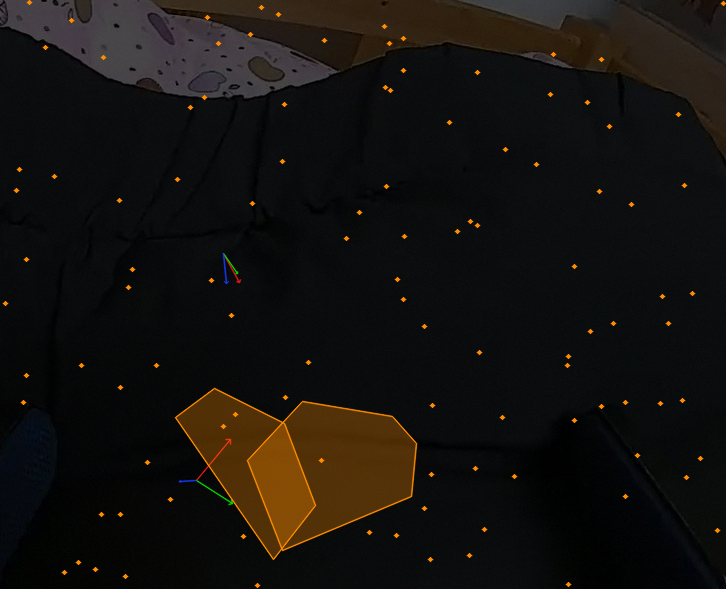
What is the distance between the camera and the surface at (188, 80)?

Approximately 0.247 meters

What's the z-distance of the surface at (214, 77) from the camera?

Approximately 0.259 meters

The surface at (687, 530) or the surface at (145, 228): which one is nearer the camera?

The surface at (687, 530)

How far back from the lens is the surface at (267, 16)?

Approximately 0.495 meters

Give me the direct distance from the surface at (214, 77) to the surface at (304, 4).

Approximately 0.293 meters

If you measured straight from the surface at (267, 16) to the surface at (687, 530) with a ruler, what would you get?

Approximately 0.516 meters

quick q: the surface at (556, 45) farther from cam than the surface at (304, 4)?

Yes

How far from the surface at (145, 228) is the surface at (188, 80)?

Approximately 0.125 meters

